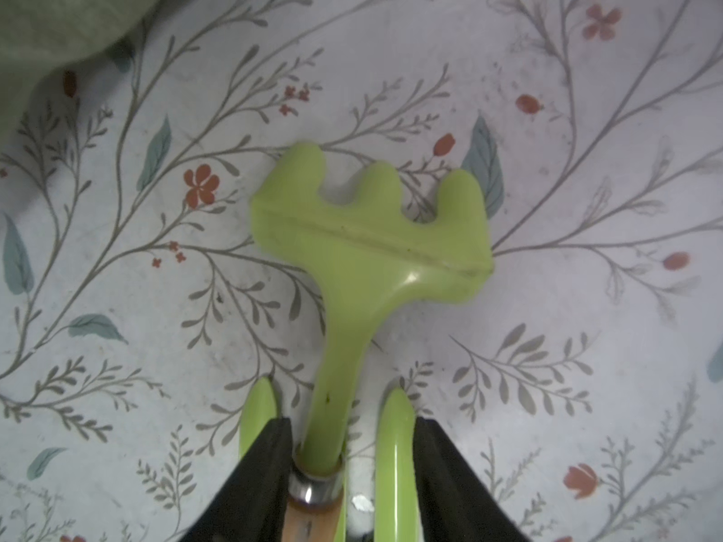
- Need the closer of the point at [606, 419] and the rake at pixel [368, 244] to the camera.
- the rake at pixel [368, 244]
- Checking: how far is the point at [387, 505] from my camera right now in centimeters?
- about 11.3 cm
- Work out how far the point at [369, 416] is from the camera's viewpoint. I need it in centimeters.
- about 12.0 cm
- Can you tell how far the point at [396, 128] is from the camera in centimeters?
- about 11.2 cm
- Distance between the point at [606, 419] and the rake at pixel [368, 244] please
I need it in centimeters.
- about 10.8 cm
